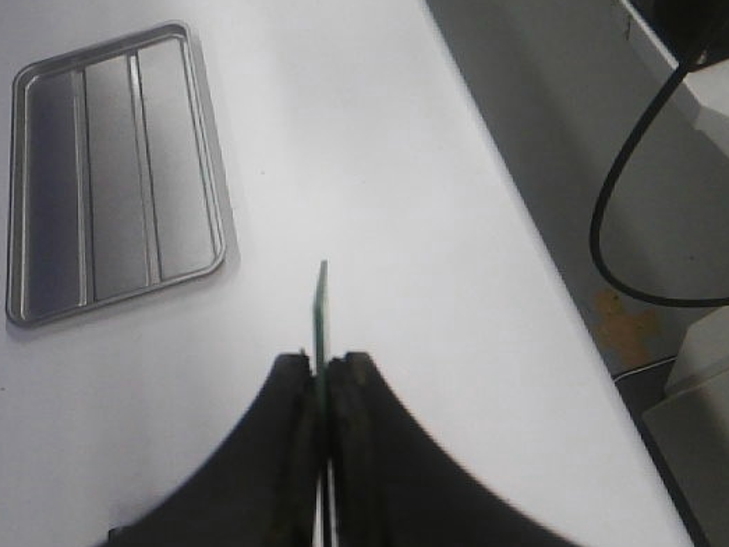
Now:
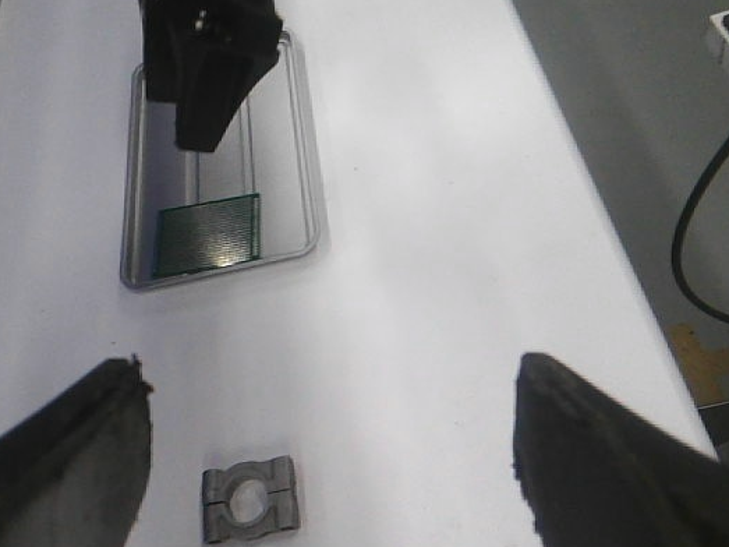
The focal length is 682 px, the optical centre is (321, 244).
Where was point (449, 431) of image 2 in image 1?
hidden
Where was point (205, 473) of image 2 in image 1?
[111, 531]
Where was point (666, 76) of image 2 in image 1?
[577, 46]
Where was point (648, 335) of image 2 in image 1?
[574, 333]
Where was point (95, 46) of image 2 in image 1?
out of view
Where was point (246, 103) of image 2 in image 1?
[141, 109]
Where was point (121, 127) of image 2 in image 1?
[1, 142]
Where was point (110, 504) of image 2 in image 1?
on the gripper
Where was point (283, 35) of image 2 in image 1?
[179, 30]
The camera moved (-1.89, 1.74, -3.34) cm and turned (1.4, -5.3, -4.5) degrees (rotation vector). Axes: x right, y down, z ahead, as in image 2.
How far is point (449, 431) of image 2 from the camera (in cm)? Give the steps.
Match in image 1: hidden, so can't triangulate
Depth by eye ≈ 38.2 cm
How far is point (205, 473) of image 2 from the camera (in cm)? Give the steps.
Match in image 1: (111, 531)
Lens distortion: small
Without the rotation = (111, 531) rotated by (-1.4, 5.3, 4.5) degrees = (155, 529)
Parallax in y = 529 − 473 = 56 px
Pixels from centre = 529 − 244 = 285 px
Depth = (focal length × move down − pixels from centre × move ahead) ÷ parallax = (682 × 1.74 − 285 × (-3.34)) ÷ 56 = (1186.68 − (-951.9)) ÷ 56 = 2138.58 ÷ 56 = 38.2 cm
